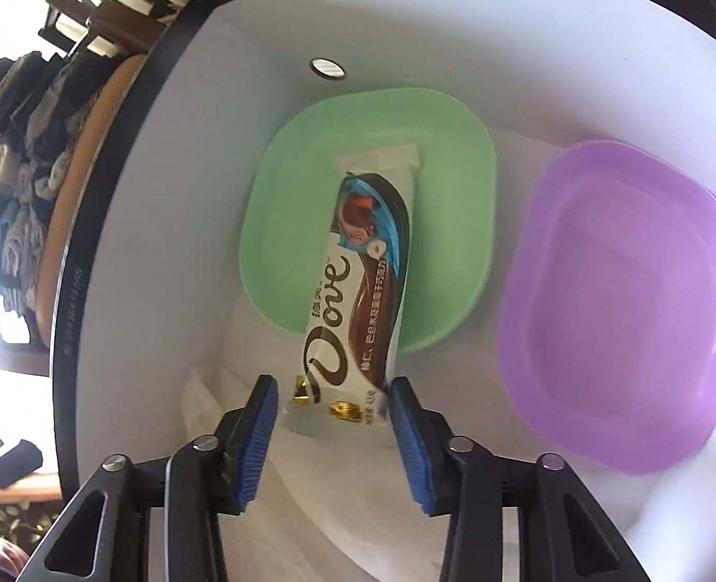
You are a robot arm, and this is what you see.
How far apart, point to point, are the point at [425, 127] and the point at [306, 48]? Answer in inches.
~2.7 in
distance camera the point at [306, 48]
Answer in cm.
~11.7 cm
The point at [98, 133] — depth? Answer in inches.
~17.4 in
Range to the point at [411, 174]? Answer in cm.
~13.6 cm
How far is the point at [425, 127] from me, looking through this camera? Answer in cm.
~13.6 cm
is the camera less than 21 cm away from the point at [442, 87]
yes
